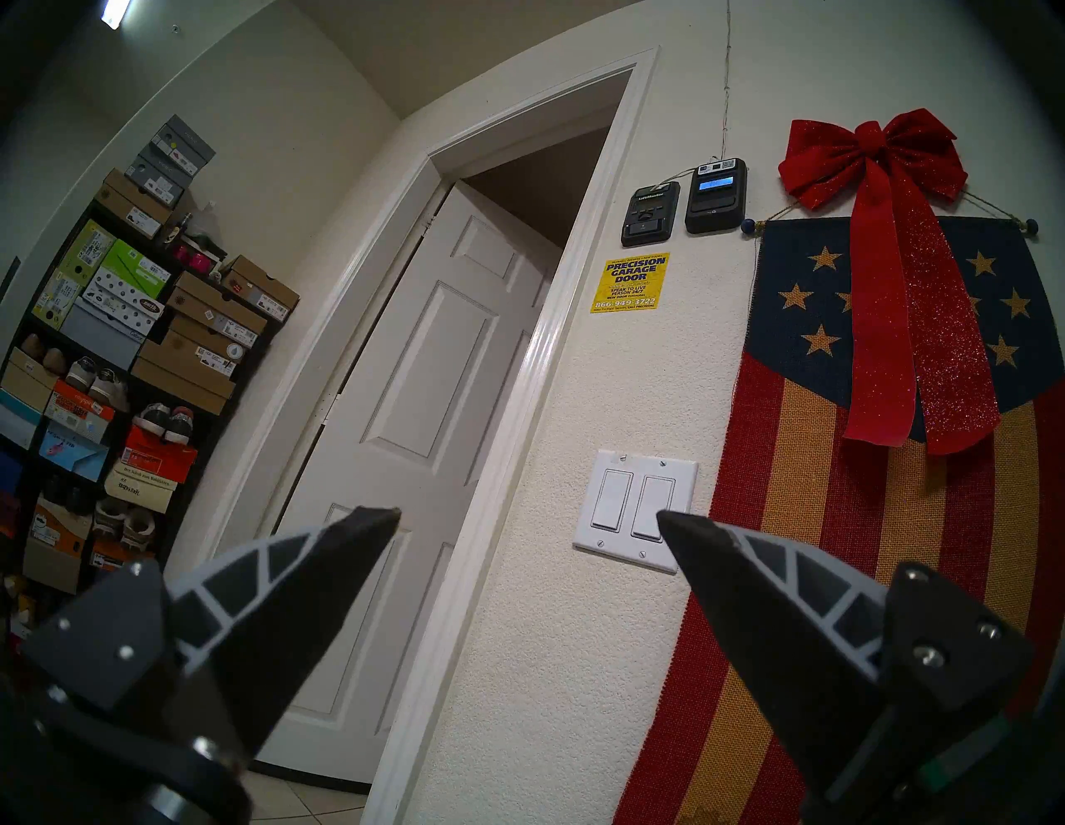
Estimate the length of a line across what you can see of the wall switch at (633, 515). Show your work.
Actual size ≈ 11.0 cm
Edge pixels: (624, 558), (646, 455)
Size in pixels = √((646 − 624)² + (558 − 455)²) = 105 px
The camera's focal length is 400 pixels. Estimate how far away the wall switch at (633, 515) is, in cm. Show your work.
Distance = focal length × actual size ÷ size in pixels = 400 × 11.0 ÷ 105 = 41.9 cm
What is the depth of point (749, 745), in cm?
26.7
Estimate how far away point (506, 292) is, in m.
1.47
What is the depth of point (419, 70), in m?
1.66
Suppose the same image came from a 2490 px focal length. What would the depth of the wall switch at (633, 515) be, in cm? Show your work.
Distance = focal length × actual size ÷ size in pixels = 2490 × 11.0 ÷ 105 = 260.9 cm
